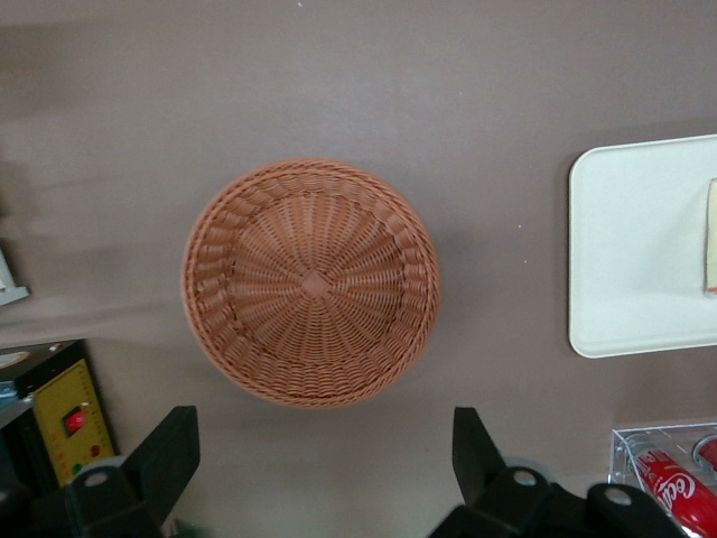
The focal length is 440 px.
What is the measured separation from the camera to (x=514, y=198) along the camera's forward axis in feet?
1.717

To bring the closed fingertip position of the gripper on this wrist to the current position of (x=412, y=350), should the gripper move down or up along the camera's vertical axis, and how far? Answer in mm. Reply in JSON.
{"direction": "down", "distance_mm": 36}

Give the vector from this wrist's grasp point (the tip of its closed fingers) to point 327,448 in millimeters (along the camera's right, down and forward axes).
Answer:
(-35, 191, 443)

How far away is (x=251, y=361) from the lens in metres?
0.538

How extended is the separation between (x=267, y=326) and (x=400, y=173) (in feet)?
0.823

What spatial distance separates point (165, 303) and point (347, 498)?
0.375 meters

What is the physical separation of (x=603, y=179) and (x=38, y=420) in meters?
0.698

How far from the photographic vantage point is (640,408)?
1.939ft

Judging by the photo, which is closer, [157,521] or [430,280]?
[157,521]

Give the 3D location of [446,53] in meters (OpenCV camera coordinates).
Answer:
(0.095, -0.249, 0.485)

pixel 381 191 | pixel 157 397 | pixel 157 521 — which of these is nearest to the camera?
pixel 157 521

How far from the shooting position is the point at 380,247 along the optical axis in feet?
1.722

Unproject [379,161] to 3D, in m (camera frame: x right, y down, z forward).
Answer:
(0.021, -0.133, 0.513)

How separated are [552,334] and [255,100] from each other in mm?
468

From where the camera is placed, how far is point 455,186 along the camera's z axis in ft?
1.705

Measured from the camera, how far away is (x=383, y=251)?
0.526 m

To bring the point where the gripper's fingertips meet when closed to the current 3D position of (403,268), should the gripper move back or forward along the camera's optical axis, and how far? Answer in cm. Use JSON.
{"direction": "forward", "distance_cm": 36.5}

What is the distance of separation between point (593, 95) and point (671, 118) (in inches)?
3.82

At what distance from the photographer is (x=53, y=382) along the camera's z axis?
1.635 ft

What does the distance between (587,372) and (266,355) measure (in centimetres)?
42.5

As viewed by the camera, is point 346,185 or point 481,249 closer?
point 346,185

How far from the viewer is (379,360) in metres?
0.537

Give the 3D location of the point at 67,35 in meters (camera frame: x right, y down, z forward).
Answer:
(-0.327, -0.266, 0.481)

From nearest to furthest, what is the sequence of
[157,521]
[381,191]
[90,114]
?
[157,521] → [381,191] → [90,114]

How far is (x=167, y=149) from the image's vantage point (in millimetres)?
509

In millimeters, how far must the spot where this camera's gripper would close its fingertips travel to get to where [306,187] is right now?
372

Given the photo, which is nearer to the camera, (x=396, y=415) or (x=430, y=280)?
(x=430, y=280)
